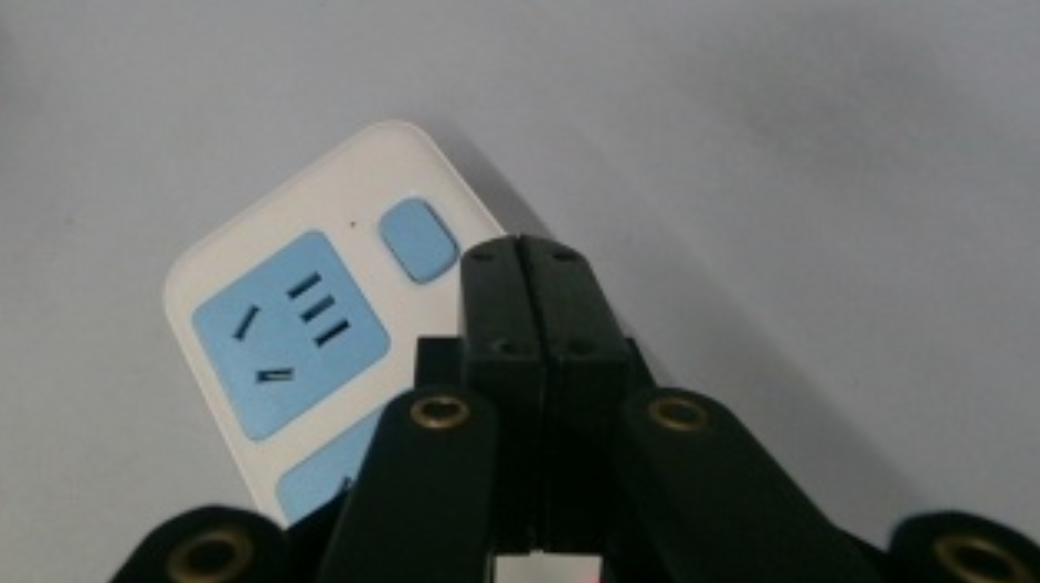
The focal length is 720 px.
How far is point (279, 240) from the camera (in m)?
0.16
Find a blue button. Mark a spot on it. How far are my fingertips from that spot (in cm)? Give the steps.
Where the fingertips would meet: pixel (499, 283), depth ≈ 11.2 cm
Blue button: pixel (415, 236), depth ≈ 15.0 cm
Ahead = object depth - fingertip depth = 15.0 - 11.2 = 3.8 cm
Right of the fingertips ≈ -1.4 cm
Down from the fingertips ≈ -0.7 cm
Distance = √(ahead² + right² + down²) = √(3.8² + (-1.4)² + (-0.7)²) = 4.1 cm
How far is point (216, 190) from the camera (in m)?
0.20
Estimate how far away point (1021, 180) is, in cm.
15.6
